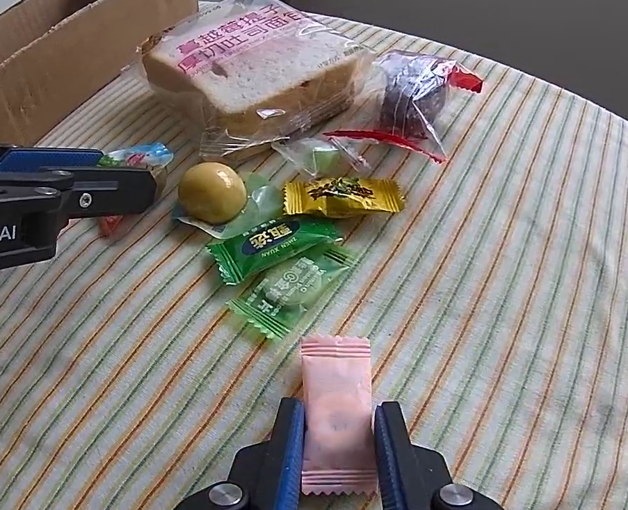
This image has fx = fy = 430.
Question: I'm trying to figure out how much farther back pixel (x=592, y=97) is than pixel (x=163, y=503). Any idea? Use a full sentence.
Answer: Pixel (x=592, y=97) is more remote from the camera than pixel (x=163, y=503) by 45 cm.

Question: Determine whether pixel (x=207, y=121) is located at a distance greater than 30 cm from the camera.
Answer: no

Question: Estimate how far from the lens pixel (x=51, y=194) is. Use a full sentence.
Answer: In camera coordinates, pixel (x=51, y=194) has a depth of 9 cm.

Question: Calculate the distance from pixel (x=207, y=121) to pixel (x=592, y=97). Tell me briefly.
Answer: Straight-line distance, pixel (x=207, y=121) to pixel (x=592, y=97): 65 cm.

